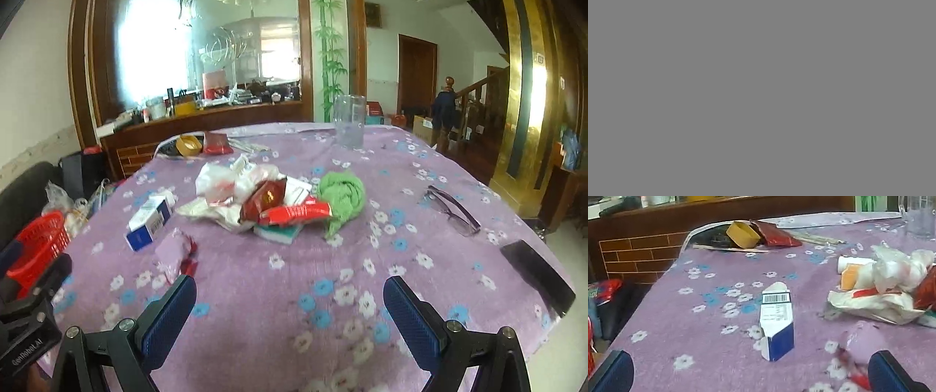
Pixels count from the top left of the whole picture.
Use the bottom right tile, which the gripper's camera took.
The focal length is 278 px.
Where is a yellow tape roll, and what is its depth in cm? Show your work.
Position in the image: (742, 234)
Edge pixels: (730, 224), (755, 246)
Apparent size = √((755 - 730)² + (246 - 224)²) = 33 px
Physical size ≈ 7.7 cm
Depth = focal length · physical size / apparent size = 278 · 7.7 / 33 = 64.9 cm
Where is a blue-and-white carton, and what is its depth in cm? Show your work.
Position in the image: (777, 327)
Edge pixels: (759, 322), (793, 320)
Apparent size = √((793 - 759)² + (322 - 320)²) = 34 px
Physical size ≈ 3.5 cm
Depth = focal length · physical size / apparent size = 278 · 3.5 / 34 = 28.6 cm
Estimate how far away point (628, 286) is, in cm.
107.7
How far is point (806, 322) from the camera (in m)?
0.332
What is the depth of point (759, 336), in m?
0.314
